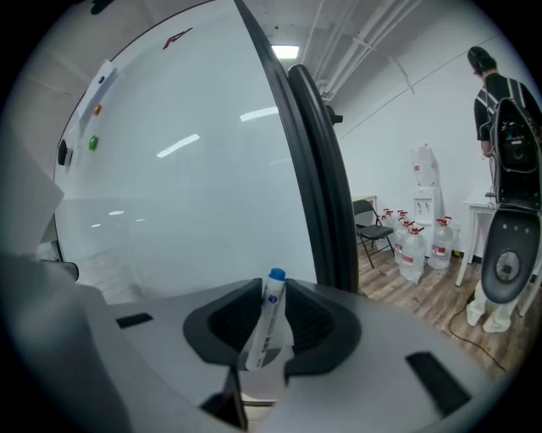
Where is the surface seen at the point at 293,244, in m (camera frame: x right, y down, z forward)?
(0.017, 0.025, 0.108)

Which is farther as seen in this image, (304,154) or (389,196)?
(389,196)

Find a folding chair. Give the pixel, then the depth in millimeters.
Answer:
(377, 231), 1372 millimeters

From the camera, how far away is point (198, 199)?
103mm

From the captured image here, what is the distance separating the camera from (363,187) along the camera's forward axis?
2281mm

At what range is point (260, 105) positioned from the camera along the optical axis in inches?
3.74

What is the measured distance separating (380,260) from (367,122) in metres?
2.394

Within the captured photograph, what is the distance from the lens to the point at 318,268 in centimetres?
10.9

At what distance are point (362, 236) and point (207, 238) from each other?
6.048 feet

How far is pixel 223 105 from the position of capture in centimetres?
9.4

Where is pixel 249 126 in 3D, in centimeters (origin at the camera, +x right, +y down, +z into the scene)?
(-2.1, -7.9, 9.7)

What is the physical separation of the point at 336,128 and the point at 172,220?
366.4 centimetres

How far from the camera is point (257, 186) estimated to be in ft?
0.337

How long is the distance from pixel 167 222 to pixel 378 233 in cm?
182.1

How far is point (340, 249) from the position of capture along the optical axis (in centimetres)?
10.2

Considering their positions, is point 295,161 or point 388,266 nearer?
point 295,161

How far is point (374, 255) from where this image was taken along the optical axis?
62.12 inches

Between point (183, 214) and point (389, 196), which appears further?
point (389, 196)

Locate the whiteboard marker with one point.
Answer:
(268,326)
